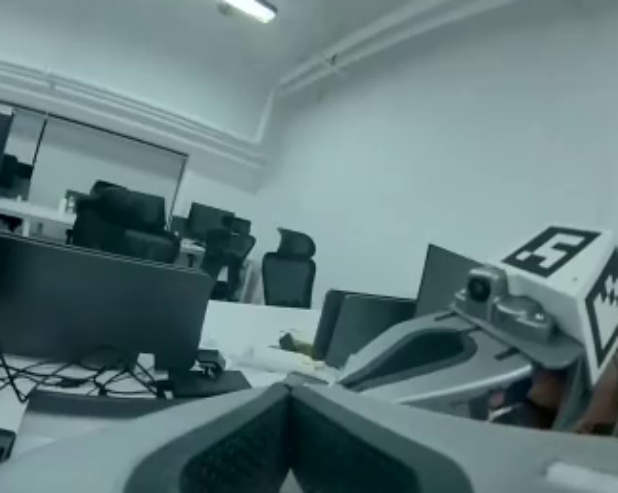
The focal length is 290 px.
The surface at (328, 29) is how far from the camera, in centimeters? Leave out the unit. 261.7
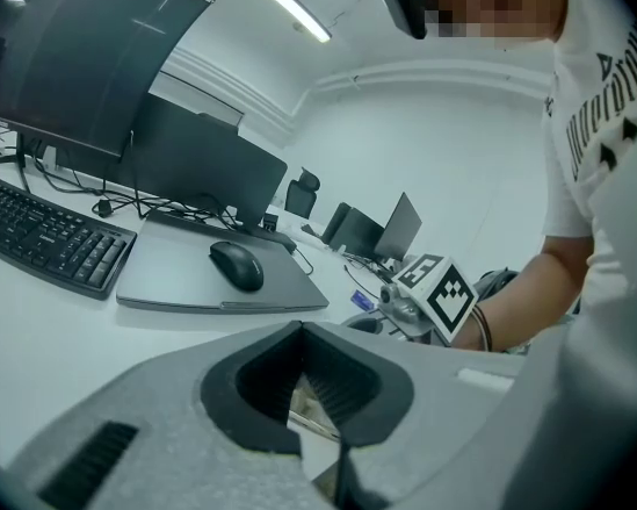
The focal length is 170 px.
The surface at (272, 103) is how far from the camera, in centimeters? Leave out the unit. 224.3
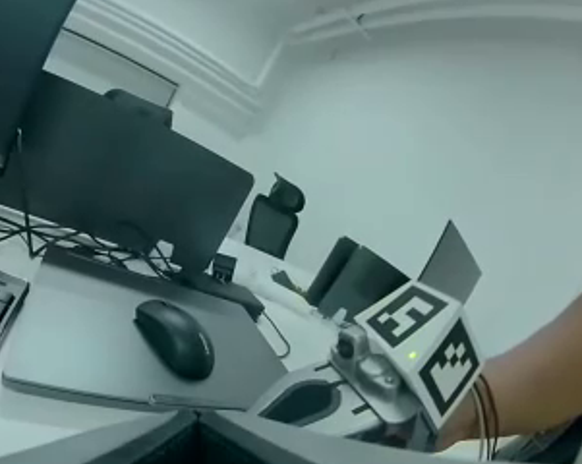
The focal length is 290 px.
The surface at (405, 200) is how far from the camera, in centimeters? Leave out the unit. 206.3
